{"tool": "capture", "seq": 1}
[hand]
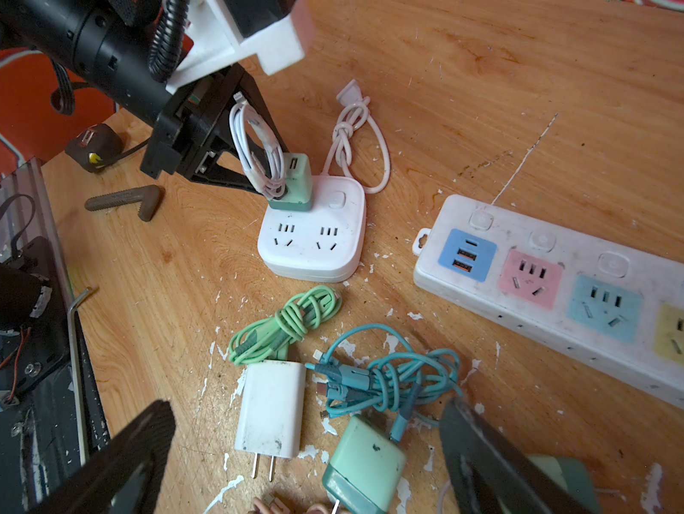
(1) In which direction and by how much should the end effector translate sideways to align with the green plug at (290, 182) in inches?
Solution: That's 0.4 inches to the left.
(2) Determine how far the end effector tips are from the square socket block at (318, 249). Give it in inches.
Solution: Estimated at 6.8 inches.
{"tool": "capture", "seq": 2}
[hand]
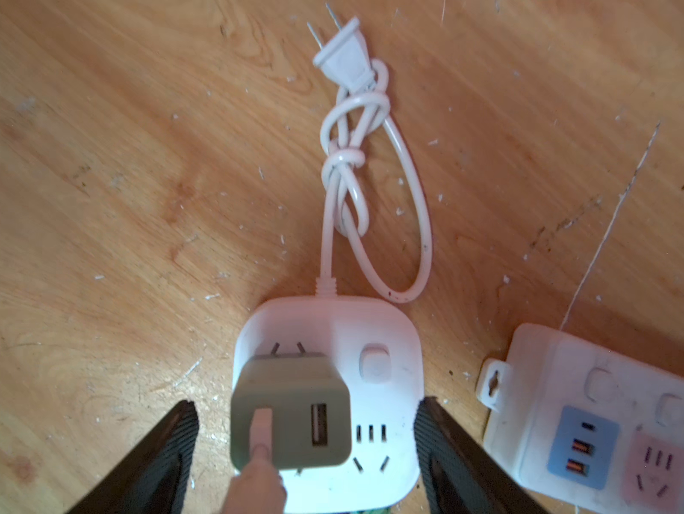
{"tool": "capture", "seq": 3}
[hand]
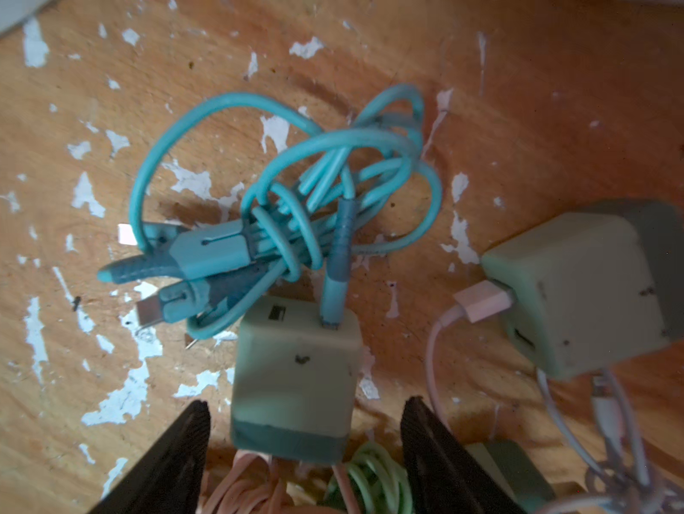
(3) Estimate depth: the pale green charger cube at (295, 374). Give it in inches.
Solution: Its depth is about 3.6 inches.
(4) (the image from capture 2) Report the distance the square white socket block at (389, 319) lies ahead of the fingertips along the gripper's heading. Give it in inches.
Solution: Looks like 2.2 inches.
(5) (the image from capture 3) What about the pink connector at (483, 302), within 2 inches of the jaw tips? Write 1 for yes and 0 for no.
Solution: 0
